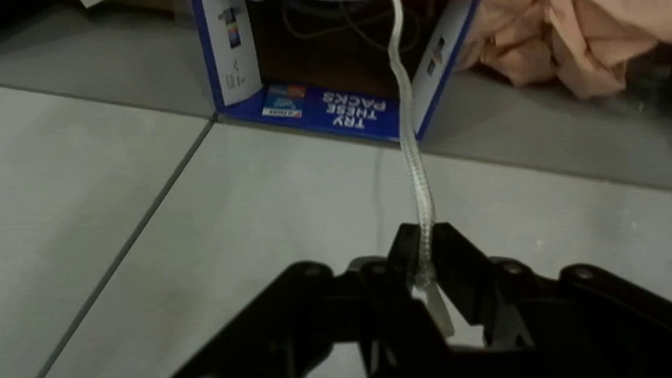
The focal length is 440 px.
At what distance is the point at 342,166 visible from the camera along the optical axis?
461 mm

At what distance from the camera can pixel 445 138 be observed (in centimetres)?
51.8

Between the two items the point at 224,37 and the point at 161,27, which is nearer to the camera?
the point at 224,37

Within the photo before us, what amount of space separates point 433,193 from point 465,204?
0.03 meters

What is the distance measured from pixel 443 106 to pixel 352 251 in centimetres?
28.7

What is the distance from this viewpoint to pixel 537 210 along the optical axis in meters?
0.43

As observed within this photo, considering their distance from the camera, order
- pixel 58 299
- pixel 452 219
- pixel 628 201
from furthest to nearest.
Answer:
pixel 628 201 → pixel 452 219 → pixel 58 299

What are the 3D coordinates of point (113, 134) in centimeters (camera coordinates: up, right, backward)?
(5.8, -23.7, -47.2)

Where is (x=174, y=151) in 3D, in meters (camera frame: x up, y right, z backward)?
(0.040, -0.168, -0.459)

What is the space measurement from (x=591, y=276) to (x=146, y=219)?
35.4 centimetres

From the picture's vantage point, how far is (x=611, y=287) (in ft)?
0.38

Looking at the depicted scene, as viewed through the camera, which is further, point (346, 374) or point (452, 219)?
point (452, 219)

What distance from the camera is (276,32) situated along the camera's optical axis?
0.64 m

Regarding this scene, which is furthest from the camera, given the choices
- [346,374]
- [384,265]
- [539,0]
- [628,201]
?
[539,0]

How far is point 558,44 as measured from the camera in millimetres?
554

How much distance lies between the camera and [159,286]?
33.4 cm

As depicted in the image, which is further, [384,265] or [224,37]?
[224,37]

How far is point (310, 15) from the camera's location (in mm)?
647

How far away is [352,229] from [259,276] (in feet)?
0.31

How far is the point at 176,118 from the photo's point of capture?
504 millimetres

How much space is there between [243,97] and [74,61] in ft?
0.82

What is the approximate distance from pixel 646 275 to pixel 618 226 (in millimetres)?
60

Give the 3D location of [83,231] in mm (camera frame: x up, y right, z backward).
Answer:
(-35, -211, -370)
